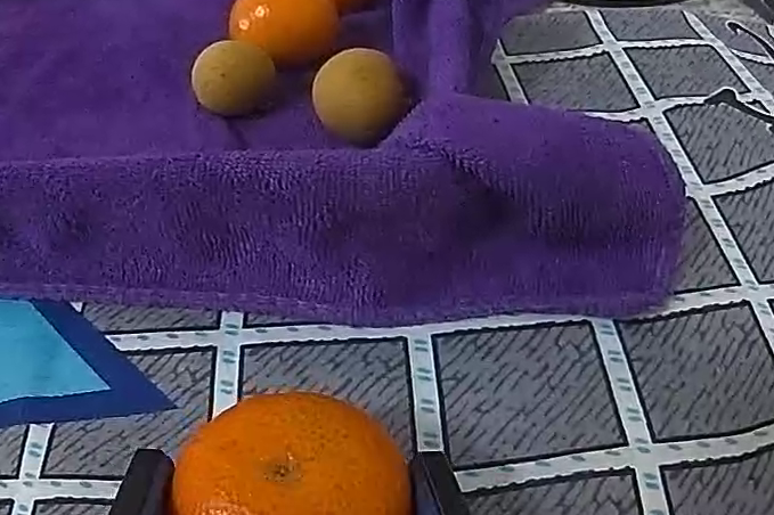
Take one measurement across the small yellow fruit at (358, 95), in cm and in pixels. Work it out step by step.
Actual size ≈ 2.6 cm
Edges: (326, 128), (392, 62)
Apparent size = √((392 - 326)² + (128 - 62)²) = 93 px
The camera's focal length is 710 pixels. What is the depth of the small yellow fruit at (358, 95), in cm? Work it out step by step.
Depth = focal length × actual size / apparent size = 710 × 2.6 / 93 = 19.8 cm
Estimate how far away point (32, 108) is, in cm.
23.8
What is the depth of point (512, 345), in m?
0.148
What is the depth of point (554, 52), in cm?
22.8
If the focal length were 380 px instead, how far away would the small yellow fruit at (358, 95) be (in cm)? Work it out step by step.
Depth = focal length × actual size / apparent size = 380 × 2.6 / 93 = 10.6 cm
